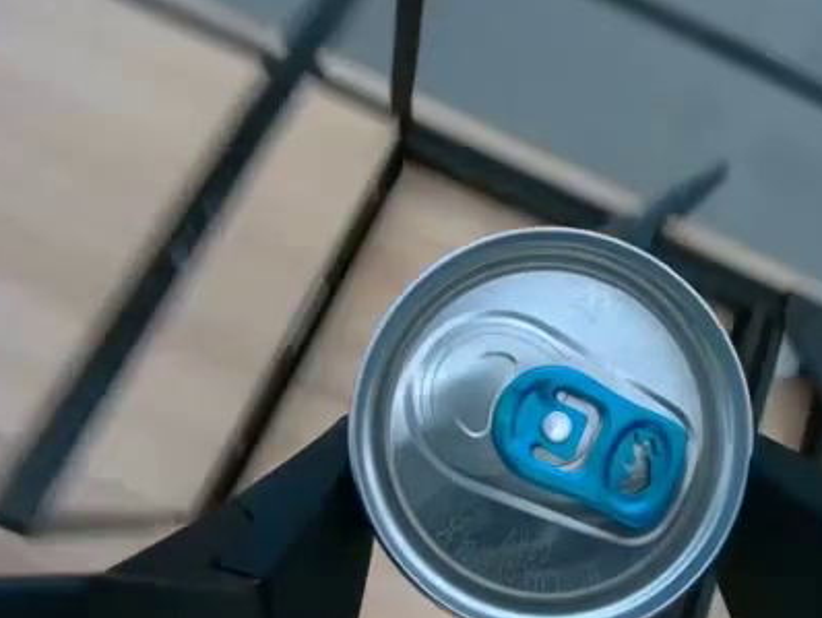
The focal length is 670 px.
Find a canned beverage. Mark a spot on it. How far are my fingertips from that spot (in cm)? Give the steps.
Where the fingertips would meet: pixel (544, 438), depth: about 10.9 cm
Canned beverage: pixel (552, 422), depth: about 8.8 cm
Ahead = object depth - fingertip depth = 8.8 - 10.9 = -2.1 cm
Right of the fingertips: about -0.1 cm
Down from the fingertips: about -0.6 cm
Total distance = sqrt(ahead^2 + right^2 + down^2) = sqrt((-2.1)^2 + (-0.1)^2 + (-0.6)^2) = 2.2 cm
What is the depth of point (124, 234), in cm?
28.6
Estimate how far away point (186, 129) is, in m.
0.30
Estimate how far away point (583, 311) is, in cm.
9.2
